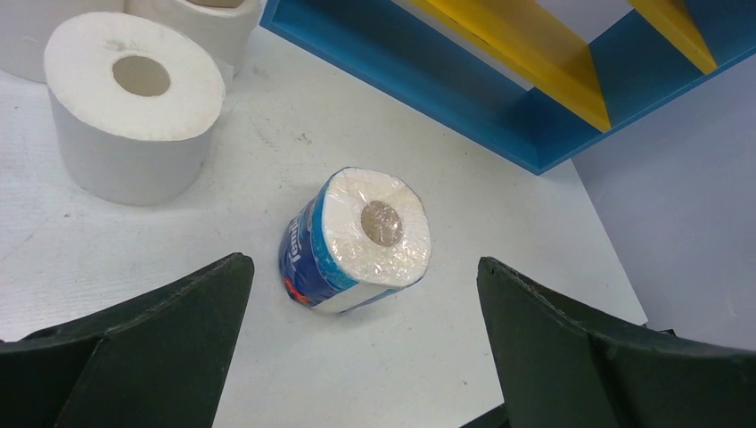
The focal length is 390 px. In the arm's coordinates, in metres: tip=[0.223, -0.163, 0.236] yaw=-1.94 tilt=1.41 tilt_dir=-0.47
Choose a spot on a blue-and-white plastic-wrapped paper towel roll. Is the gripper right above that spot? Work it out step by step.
Blue-and-white plastic-wrapped paper towel roll: at (355, 245)
Where the gripper would land: (227, 349)
Gap right in the image: about 0.058 m
Gap up in the image: about 0.066 m
Image right, in the arm's axes = (cos(yaw), sin(yaw)) = (cos(-1.94), sin(-1.94)) = (-0.361, -0.933)
Image up, in the arm's axes = (-sin(yaw), cos(yaw)) = (0.933, -0.361)
Move = gap right * image right + gap up * image up = 0.058 * (-0.361, -0.933) + 0.066 * (0.933, -0.361) = (0.041, -0.078) m
Target = tip + move = (0.223, -0.163) + (0.041, -0.078) = (0.264, -0.241) m
Distance to move = sqrt(0.041^2 + (-0.078)^2) = 0.088 m
Lined up (within 0.02 m)? 0.088 >= 0.02, so no
